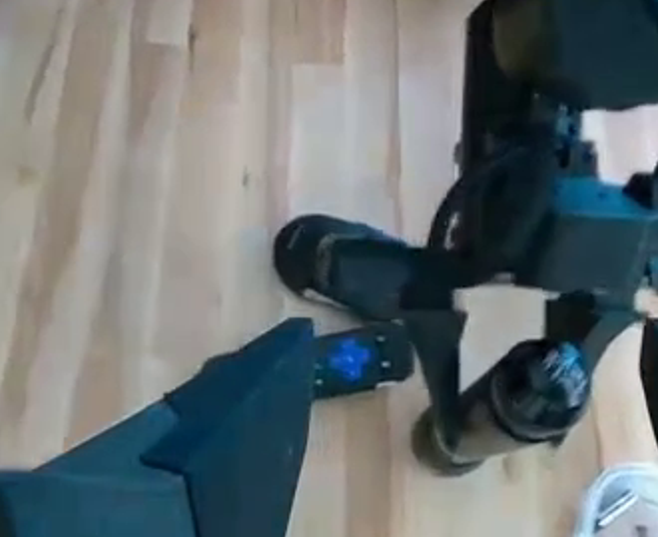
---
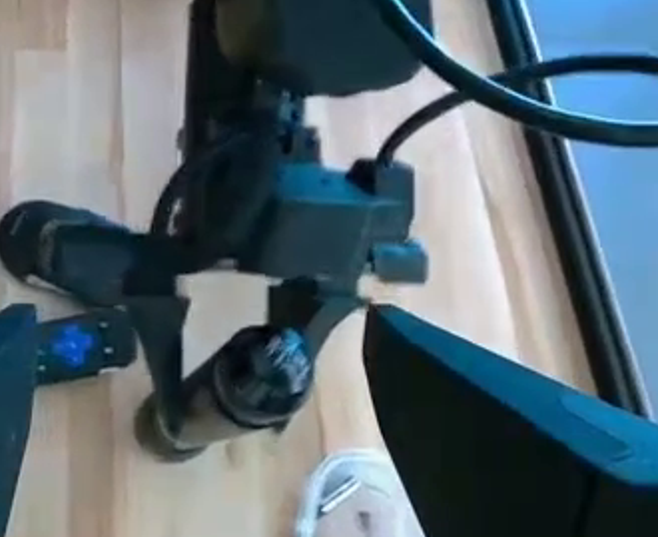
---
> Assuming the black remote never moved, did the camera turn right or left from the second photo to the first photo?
left
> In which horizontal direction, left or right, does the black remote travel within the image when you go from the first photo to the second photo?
left
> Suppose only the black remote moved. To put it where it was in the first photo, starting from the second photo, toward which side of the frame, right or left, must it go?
right
